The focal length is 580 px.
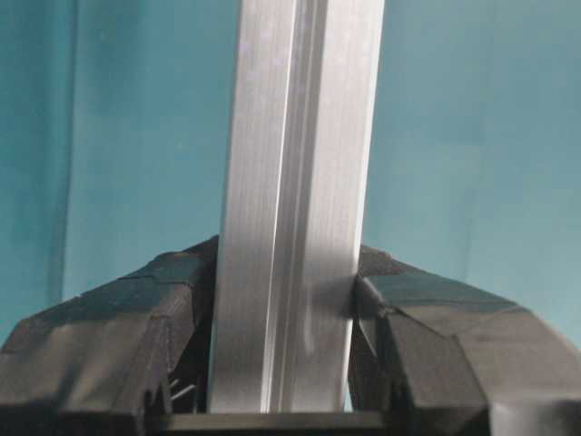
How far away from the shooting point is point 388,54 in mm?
477

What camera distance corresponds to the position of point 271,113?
4.65 inches

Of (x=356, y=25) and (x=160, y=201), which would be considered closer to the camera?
(x=356, y=25)

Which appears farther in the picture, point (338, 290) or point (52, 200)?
point (52, 200)

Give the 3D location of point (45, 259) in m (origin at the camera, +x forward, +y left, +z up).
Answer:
(0.481, 0.195, -0.038)

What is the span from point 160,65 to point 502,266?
0.335 m

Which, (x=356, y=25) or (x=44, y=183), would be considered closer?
(x=356, y=25)

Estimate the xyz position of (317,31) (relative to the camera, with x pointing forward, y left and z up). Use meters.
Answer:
(0.117, -0.008, 0.037)

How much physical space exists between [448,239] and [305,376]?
0.398 metres

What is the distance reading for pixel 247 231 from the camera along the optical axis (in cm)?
11.9

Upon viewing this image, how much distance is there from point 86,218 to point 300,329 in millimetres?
398

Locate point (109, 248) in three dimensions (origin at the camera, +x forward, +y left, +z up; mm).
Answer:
(485, 143, -29)

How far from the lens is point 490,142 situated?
1.600 feet

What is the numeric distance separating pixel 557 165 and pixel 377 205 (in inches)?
6.22

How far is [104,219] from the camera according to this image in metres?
0.483

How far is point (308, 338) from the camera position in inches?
4.74

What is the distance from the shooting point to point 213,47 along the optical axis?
47.1 centimetres

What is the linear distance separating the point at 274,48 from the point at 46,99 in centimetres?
40.4

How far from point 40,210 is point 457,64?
0.366m

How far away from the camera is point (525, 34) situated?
479 mm

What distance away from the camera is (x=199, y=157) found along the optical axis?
48.1cm
